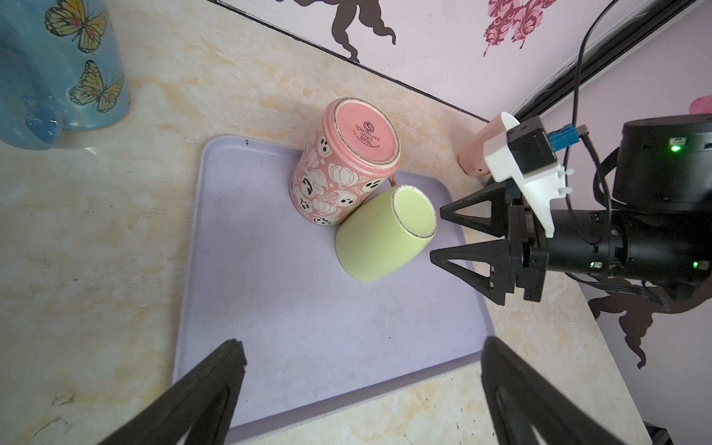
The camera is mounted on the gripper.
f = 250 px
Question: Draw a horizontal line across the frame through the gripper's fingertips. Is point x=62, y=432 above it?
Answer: No

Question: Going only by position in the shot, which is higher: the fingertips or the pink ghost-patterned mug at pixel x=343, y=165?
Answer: The pink ghost-patterned mug at pixel x=343, y=165

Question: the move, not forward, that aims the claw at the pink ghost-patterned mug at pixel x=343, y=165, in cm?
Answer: 1.3 centimeters to the left and 2.6 centimeters up

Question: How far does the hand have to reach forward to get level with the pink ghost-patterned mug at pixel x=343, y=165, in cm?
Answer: Approx. 14.6 centimeters

